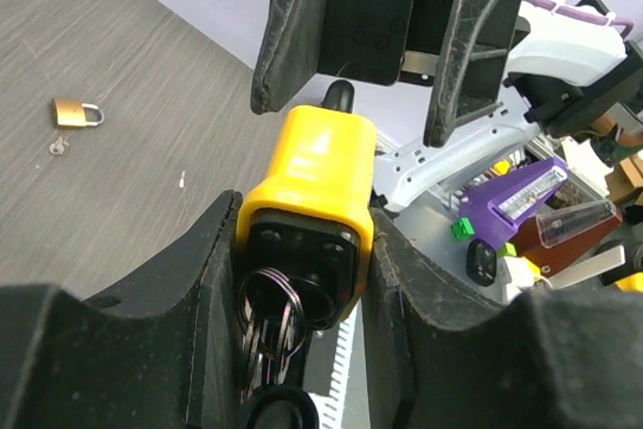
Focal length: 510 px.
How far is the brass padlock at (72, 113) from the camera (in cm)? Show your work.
Actual size ≈ 5.7 cm
Edge pixels: (53, 113), (102, 113)
Size in the image = 102 - 53 = 49 px
Distance = focal length · actual size / size in the image = 510 · 5.7 / 49 = 59.3 cm
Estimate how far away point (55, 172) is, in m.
0.548
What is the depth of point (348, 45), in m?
0.226
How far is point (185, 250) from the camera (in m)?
0.102
